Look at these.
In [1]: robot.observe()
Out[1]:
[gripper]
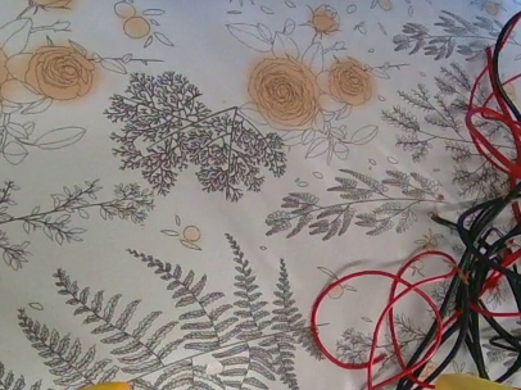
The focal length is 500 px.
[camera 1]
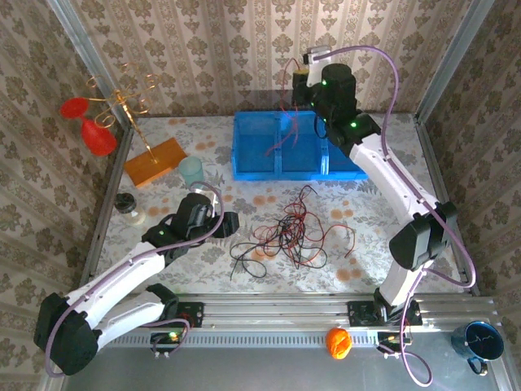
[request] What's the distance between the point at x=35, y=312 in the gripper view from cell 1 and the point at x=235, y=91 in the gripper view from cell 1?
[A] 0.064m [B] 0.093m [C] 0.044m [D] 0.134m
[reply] D
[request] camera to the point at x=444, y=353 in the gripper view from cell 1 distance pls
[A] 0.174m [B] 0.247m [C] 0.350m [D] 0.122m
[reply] B
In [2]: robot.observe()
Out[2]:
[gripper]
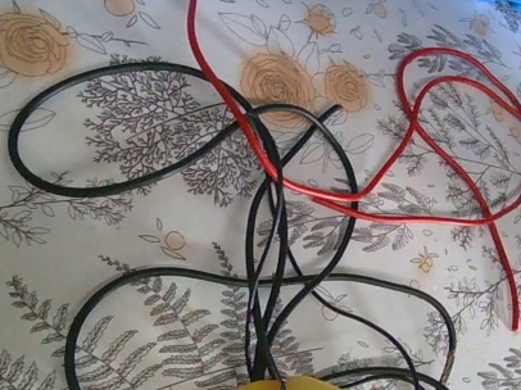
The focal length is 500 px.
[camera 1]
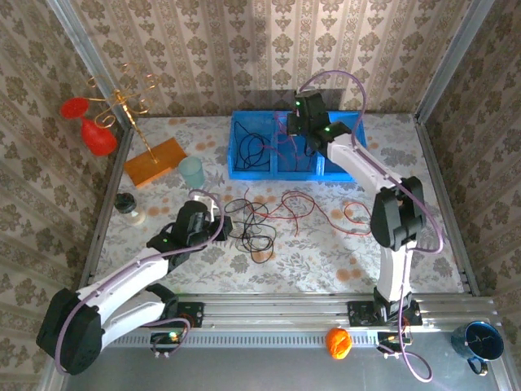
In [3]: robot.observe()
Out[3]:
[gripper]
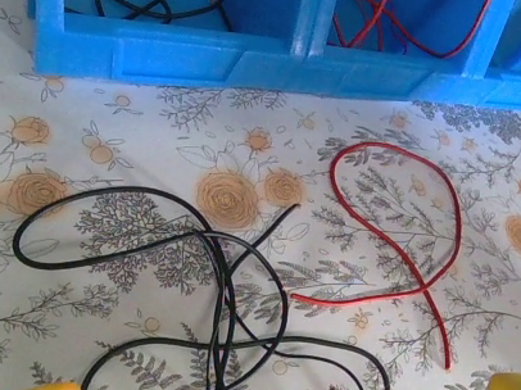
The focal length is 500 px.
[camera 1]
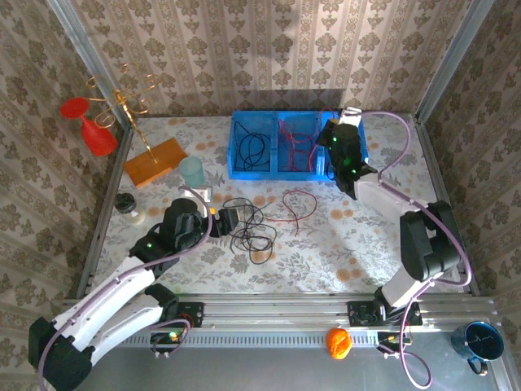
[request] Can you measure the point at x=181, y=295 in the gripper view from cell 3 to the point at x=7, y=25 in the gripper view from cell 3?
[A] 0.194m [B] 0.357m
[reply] A
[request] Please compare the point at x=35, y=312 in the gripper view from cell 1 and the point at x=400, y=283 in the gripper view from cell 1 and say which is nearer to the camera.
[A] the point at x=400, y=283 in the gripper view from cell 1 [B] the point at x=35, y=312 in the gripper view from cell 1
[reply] B
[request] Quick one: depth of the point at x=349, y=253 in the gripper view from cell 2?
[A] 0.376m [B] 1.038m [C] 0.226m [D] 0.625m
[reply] C
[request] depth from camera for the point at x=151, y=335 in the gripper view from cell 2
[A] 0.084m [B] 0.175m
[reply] B
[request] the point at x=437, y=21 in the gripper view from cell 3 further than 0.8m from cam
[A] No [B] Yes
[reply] A
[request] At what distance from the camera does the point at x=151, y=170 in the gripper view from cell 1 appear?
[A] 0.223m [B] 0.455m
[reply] A
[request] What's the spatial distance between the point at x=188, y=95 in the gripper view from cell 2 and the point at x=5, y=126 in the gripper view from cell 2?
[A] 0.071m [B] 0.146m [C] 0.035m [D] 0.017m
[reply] A
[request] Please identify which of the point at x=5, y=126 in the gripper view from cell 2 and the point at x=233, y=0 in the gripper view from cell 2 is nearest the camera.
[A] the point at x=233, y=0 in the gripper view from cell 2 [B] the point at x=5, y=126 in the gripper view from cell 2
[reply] B
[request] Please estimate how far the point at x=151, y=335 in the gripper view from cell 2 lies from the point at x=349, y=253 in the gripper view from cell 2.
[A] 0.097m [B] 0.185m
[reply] A
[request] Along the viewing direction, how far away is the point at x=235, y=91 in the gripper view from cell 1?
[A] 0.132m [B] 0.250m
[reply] B
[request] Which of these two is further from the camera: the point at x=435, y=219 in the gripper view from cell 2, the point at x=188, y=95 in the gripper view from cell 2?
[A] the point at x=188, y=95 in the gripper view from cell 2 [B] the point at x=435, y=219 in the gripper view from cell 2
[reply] B
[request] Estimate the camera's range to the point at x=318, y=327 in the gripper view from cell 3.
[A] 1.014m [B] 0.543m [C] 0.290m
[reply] C
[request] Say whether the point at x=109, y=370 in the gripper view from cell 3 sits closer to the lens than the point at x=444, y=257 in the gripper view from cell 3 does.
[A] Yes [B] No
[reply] A
